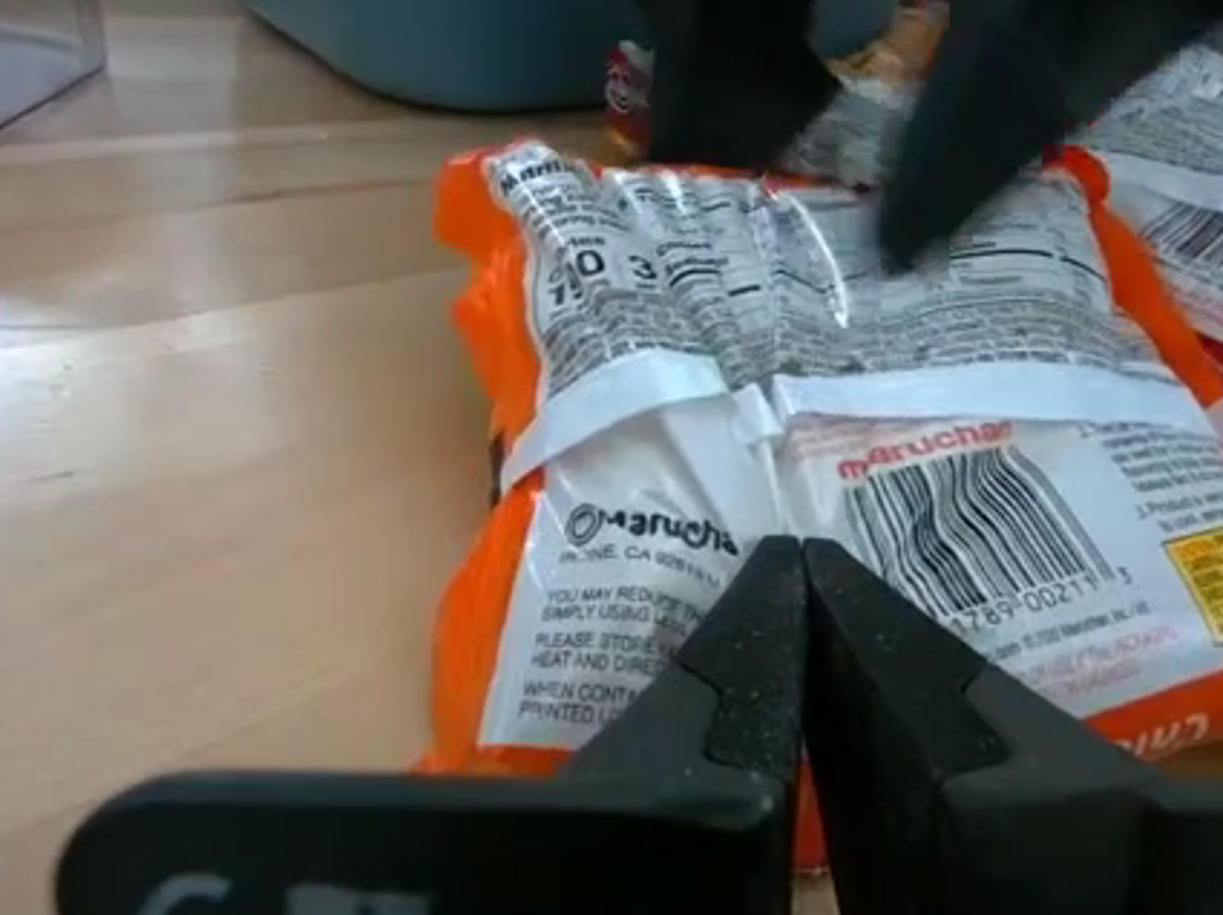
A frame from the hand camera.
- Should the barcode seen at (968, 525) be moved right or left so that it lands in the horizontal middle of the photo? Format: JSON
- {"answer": "left"}
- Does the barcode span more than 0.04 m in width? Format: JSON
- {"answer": false}
